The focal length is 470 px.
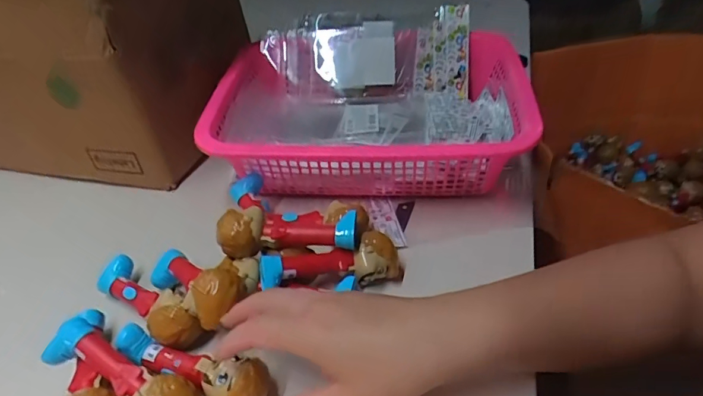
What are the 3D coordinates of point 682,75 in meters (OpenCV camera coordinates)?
(0.726, -0.268, 1.038)

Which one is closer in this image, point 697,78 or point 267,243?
point 267,243

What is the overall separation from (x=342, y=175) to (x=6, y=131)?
1.359ft

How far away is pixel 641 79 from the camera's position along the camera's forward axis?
3.415 ft

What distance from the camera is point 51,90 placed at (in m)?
0.505

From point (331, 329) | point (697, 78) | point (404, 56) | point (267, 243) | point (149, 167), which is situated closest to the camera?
point (331, 329)

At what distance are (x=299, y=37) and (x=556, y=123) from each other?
0.723 meters

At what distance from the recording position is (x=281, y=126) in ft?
1.990

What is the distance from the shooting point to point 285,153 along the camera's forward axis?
457 mm

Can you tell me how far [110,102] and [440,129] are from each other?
0.361m

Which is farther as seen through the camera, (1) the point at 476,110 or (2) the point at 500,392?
(1) the point at 476,110

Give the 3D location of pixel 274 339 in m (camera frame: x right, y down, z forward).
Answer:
(-0.047, 0.086, 0.288)

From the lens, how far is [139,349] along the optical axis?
14.70 inches

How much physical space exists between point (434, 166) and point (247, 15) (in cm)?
97.2

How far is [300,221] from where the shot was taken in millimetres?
482

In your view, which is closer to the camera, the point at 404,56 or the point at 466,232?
the point at 466,232

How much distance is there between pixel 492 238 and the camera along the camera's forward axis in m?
0.488

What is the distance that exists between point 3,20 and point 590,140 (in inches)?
46.84

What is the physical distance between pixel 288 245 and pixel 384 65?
312 mm

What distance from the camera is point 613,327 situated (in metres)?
0.324

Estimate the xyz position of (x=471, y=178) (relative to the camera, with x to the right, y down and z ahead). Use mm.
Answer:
(125, -20, 493)

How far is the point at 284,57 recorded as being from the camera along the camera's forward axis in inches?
24.94

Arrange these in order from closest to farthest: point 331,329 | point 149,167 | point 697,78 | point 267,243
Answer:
point 331,329 → point 267,243 → point 149,167 → point 697,78
